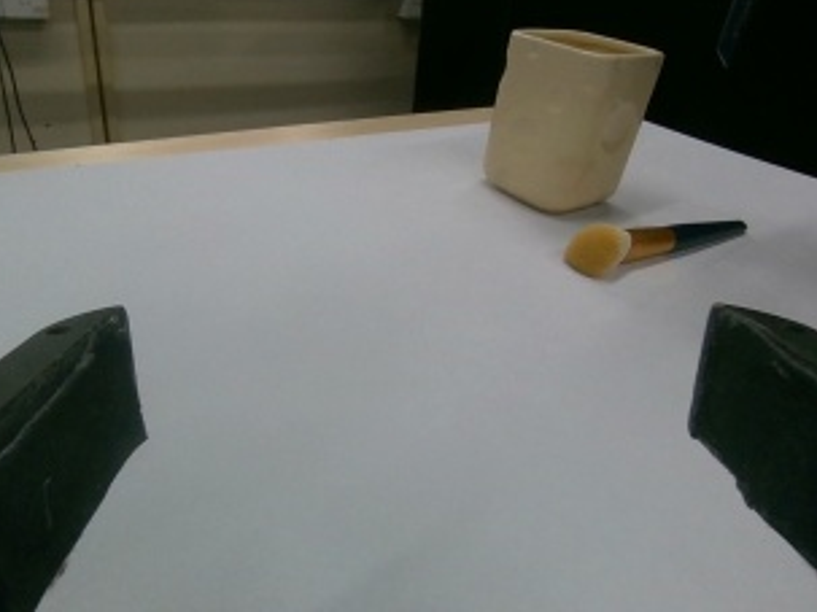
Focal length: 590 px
the cream ceramic cup at (581, 76) width: 3.7 inches
the brush at (605, 246) depth (from camera): 13.3 inches
estimated 3D distance, the brush at (605, 246) to the cream ceramic cup at (581, 76): 4.3 inches
